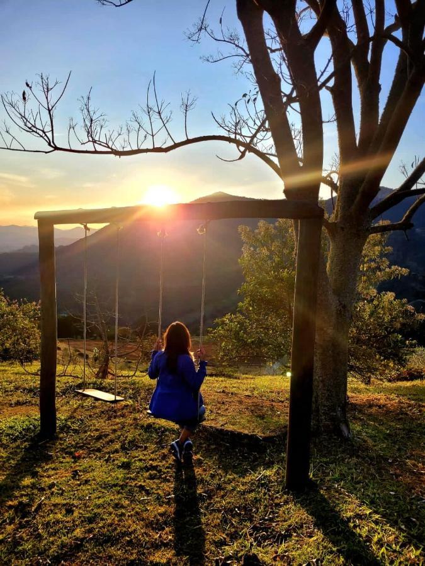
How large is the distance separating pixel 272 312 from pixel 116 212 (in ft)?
19.8

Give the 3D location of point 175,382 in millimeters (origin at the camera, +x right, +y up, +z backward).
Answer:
(-391, -1069, -4160)

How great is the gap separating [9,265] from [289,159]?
86.5 meters

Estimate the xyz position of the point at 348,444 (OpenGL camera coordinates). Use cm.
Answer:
(165, -197, -472)

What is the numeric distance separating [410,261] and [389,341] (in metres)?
69.6

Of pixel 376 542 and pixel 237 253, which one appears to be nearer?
pixel 376 542

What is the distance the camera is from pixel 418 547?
2.89 m

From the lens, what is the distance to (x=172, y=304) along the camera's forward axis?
2100 inches

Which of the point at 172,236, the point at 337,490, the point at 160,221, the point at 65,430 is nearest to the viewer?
the point at 337,490

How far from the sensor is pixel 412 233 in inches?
3095

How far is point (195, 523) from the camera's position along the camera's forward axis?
3336 mm

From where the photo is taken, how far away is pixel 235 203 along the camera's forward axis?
157 inches

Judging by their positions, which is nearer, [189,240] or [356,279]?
[356,279]

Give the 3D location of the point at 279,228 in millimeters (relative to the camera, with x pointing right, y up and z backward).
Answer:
(1832, 1481, -10562)

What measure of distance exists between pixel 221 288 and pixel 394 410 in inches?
1993

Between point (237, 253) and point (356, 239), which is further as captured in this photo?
point (237, 253)

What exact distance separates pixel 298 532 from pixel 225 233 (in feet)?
222

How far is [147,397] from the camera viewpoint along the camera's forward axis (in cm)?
708

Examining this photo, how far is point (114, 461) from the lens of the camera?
445 cm

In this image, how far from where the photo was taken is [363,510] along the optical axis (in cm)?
335

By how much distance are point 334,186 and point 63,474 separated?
520cm

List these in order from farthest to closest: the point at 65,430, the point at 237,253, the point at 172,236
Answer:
the point at 237,253 → the point at 172,236 → the point at 65,430

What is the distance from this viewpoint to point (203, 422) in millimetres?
5418
